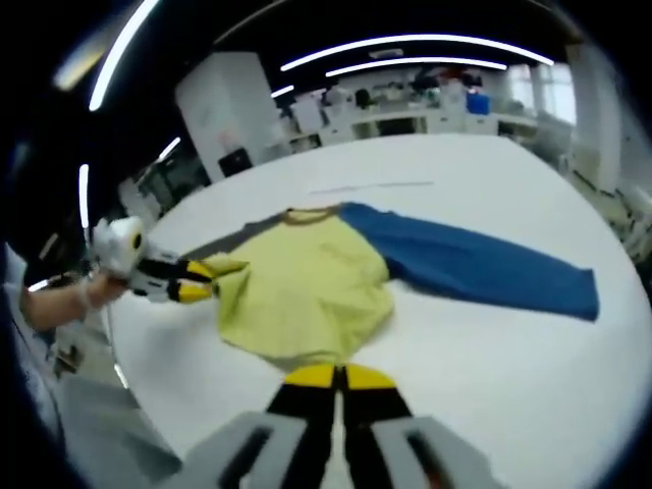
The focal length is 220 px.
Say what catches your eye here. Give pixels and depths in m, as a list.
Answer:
- blue sleeve (480, 265): 0.214 m

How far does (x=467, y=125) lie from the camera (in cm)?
152.6

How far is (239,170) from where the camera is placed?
7.619ft

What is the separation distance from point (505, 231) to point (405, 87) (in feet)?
19.83

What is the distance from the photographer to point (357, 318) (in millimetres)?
206

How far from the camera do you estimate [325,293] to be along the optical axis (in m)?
0.24

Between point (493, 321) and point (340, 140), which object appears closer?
point (493, 321)

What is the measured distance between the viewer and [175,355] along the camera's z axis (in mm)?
235

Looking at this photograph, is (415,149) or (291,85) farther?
(291,85)

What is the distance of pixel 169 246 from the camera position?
2.060 ft

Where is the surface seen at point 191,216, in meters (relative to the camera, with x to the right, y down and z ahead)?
(-0.688, -0.229, 0.829)

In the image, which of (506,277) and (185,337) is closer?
(506,277)

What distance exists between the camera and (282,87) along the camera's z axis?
3912mm

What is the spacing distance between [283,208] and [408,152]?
45.4 cm

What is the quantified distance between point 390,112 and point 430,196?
226.1cm

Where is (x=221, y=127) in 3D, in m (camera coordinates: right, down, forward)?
(-1.499, -1.796, 2.085)

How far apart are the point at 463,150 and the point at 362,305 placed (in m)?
0.67

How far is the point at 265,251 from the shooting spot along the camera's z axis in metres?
0.36
